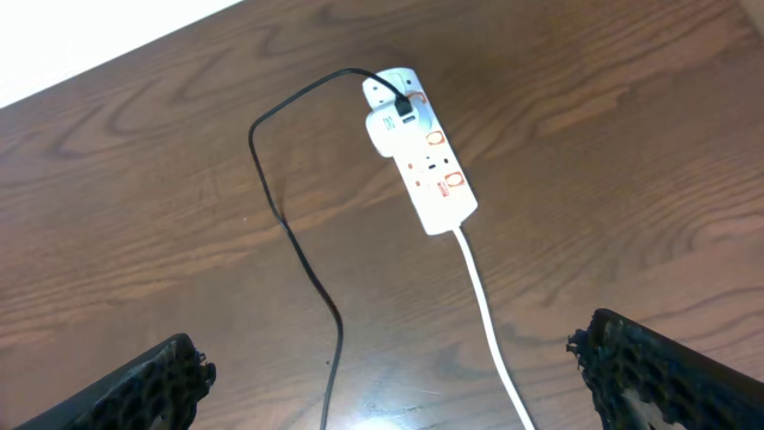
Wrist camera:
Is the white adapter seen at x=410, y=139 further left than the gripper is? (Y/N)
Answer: N.
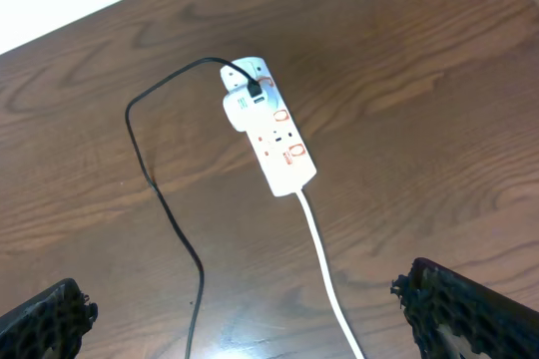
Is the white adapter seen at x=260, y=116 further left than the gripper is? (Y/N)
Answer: N.
